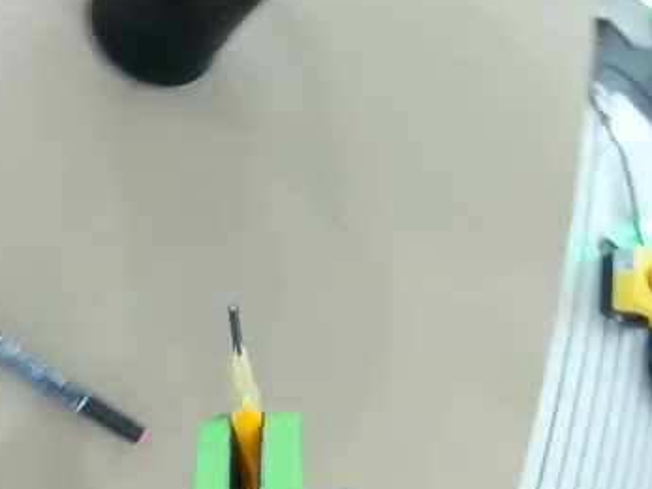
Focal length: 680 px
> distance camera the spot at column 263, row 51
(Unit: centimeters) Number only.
41.6
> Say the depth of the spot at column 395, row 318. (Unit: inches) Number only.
16.4
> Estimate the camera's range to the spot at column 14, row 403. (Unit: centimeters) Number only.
28.6
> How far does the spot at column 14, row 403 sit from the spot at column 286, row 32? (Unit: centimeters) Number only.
28.2
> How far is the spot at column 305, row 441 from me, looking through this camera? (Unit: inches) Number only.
14.3
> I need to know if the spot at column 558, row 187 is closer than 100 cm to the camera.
Yes
